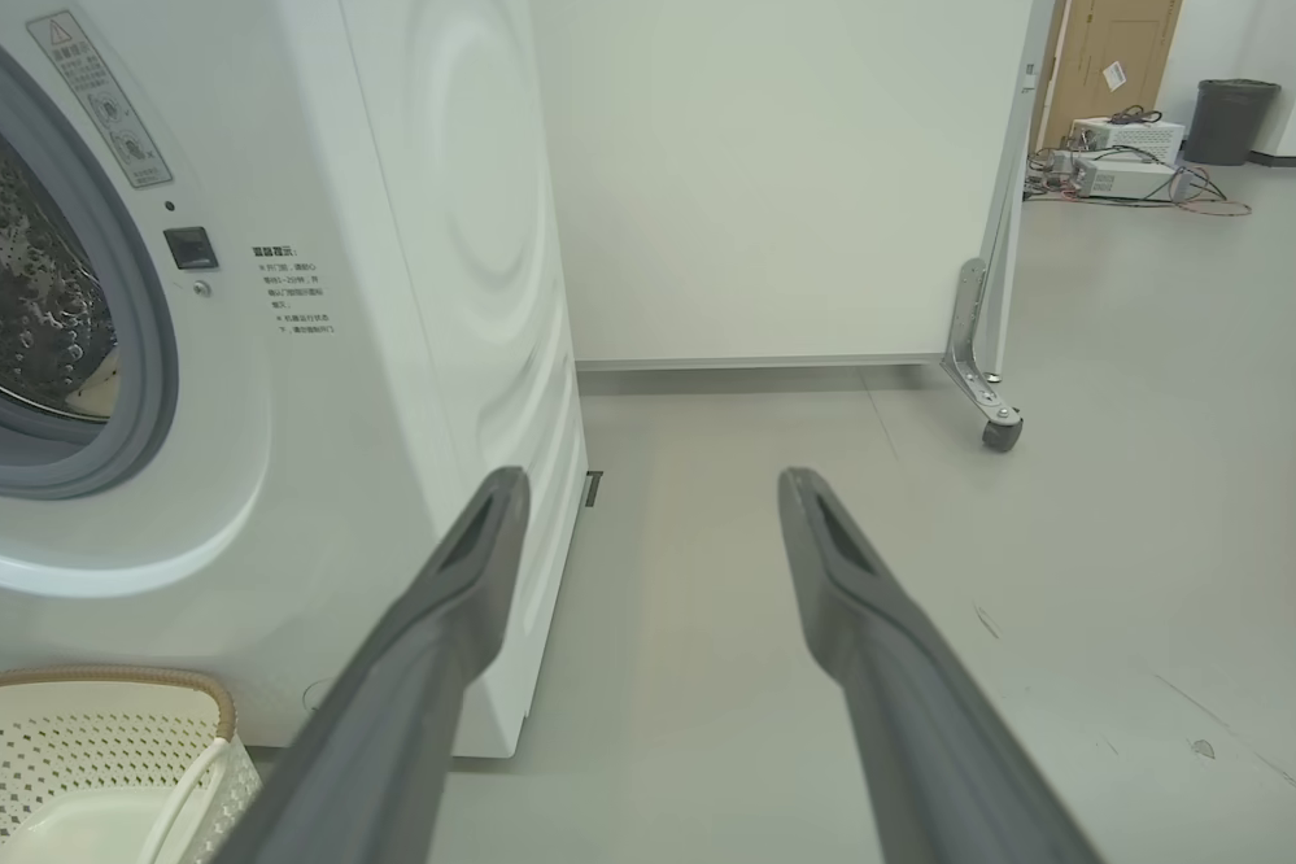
[request] How broad is the dark bin at (1233, 118)?
A. 0.45m
B. 0.23m
[reply] B
[request] Quick check: how far is the dark bin at (1233, 118) from the cardboard box at (1108, 47)?
A. 0.51m
B. 0.36m
[reply] A
